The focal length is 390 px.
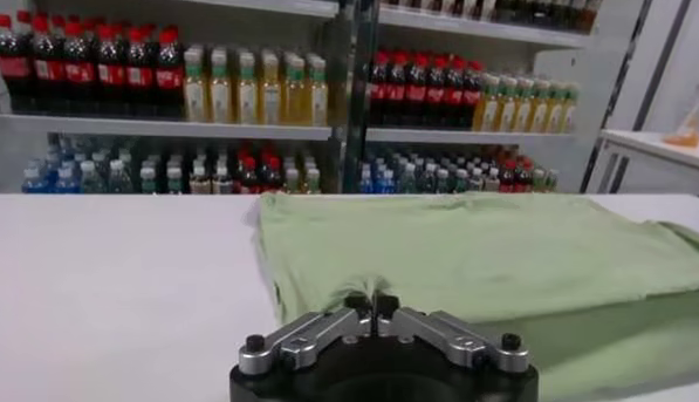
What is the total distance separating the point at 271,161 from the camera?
1.245m

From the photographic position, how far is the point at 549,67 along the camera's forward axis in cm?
166.0

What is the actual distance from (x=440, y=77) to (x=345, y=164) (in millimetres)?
450

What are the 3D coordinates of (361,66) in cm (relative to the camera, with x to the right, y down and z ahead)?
(3.3, -38.1, 110.3)

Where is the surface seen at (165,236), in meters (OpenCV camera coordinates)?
(-0.193, 0.037, 0.403)

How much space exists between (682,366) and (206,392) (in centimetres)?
35.5

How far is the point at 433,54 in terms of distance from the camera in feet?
4.325

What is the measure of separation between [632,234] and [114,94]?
121.5cm

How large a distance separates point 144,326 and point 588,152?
1.631 meters

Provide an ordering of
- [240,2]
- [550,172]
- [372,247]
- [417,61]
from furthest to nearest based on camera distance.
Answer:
[550,172]
[417,61]
[240,2]
[372,247]

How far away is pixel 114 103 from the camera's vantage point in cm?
106.7

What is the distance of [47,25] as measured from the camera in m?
0.995

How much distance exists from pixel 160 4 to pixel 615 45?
1.552 meters

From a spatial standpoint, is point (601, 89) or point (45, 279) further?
point (601, 89)

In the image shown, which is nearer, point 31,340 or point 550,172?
point 31,340

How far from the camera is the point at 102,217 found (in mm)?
420

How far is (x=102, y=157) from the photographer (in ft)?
3.767

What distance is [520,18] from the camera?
1.339 meters

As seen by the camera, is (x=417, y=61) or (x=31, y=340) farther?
(x=417, y=61)

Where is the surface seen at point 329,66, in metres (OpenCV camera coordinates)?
(-0.063, -0.424, 1.227)

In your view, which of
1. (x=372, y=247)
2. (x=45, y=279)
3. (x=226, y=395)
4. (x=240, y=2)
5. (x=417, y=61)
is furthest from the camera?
(x=417, y=61)

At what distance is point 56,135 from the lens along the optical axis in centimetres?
128.6

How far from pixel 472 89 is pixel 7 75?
135.1cm
